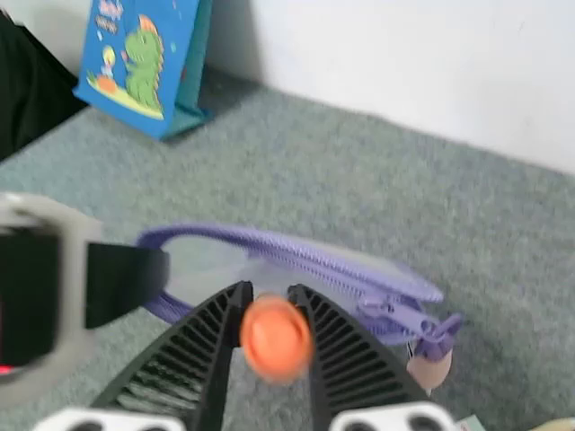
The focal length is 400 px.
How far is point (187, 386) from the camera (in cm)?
8.3
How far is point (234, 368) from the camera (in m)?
0.306
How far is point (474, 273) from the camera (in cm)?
33.1
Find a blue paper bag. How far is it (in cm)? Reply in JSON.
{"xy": [144, 63], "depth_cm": 49.6}
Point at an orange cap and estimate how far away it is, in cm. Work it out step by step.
Pixel: (274, 338)
Opposite edges: (241, 338), (311, 338)
Apparent size = 311 − 241 = 70 px
Real size ≈ 1.8 cm
Depth = focal length × real size / apparent size = 400 × 1.8 / 70 = 10.3 cm
